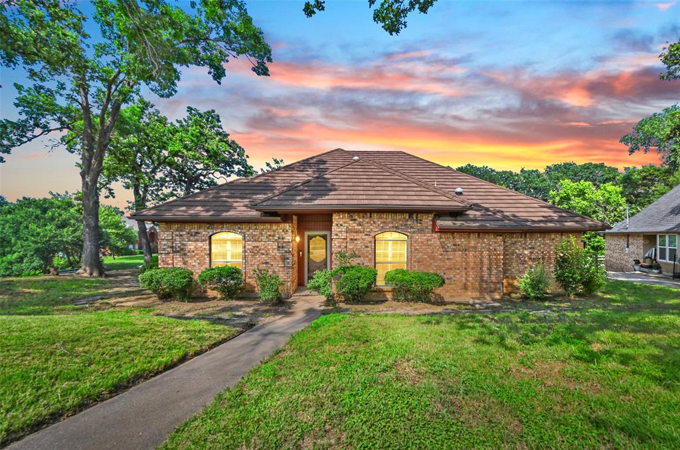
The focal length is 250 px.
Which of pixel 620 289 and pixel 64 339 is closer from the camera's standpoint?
pixel 64 339

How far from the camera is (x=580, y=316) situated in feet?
20.8

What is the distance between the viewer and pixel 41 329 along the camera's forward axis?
200 inches

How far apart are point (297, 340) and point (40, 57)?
1460cm

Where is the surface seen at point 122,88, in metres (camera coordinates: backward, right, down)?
(-14.84, -12.89, -8.07)

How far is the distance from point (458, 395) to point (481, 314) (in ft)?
14.3

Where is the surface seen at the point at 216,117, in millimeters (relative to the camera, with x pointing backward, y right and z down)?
(-21750, -10705, -9349)

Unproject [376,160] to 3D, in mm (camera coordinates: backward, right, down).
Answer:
(-13703, 2018, -3527)

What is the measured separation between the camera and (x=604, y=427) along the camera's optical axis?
2.67 metres

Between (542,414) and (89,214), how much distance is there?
22.0m

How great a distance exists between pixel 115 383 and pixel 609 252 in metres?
30.1

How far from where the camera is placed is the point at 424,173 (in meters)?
13.0

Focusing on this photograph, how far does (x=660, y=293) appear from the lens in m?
9.68

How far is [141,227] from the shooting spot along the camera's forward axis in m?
22.6

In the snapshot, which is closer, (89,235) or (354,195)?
(354,195)

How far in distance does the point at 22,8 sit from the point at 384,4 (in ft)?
42.6

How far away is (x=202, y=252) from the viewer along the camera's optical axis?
9.49 meters

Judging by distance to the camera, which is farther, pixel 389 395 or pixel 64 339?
pixel 64 339

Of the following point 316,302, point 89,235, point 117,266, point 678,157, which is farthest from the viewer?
point 117,266

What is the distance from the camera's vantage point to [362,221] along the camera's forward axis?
9.08 metres

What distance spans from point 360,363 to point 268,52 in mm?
15812

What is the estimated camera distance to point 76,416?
10.3ft

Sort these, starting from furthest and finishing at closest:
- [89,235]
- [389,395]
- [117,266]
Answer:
[117,266] → [89,235] → [389,395]
